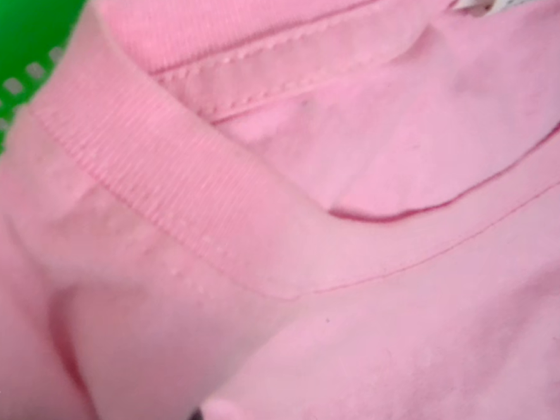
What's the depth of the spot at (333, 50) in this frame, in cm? The range from the camera to the spot at (333, 50) is 9.3cm.
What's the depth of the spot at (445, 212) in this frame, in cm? The range from the camera to the spot at (445, 212) is 13.4cm.
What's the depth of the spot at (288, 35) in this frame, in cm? The range from the camera to the spot at (288, 35) is 8.8cm.
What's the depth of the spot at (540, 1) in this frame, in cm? The range from the camera to the spot at (540, 1) is 12.3cm.
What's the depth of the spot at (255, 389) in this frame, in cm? The range from the camera to the spot at (255, 389) is 13.0cm.
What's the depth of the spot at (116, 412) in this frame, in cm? The range from the camera to the spot at (116, 412) is 7.0cm.
